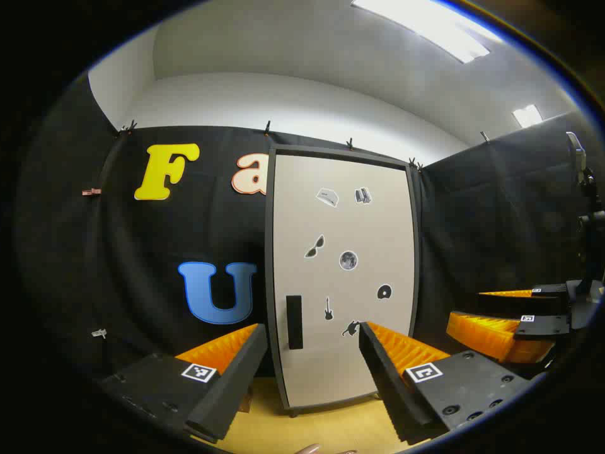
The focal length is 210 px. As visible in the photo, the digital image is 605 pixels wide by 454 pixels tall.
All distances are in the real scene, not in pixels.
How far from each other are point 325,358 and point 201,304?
566 mm

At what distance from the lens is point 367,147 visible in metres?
1.190

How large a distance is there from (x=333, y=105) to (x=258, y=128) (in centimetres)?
77.7

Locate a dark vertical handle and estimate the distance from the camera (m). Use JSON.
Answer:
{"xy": [295, 322], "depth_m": 0.365}

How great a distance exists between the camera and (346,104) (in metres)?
1.358

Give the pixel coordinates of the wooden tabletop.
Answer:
(326, 428)

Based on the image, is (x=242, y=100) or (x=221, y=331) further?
(x=242, y=100)

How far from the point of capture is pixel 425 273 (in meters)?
1.104

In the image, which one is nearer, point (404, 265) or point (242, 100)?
point (404, 265)

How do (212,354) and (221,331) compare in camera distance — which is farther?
(221,331)

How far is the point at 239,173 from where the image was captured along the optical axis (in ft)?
2.778

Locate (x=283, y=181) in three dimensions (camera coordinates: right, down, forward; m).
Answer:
(-0.043, -0.114, 0.437)

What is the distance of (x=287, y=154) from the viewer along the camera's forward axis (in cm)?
45.3

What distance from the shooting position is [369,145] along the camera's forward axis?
1.200 metres

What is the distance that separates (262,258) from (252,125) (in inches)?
30.44

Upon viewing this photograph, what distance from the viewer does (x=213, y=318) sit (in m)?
0.710

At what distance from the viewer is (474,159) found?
0.836 metres

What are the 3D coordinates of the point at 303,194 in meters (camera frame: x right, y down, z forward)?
(0.002, -0.082, 0.440)

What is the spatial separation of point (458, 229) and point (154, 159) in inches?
67.06
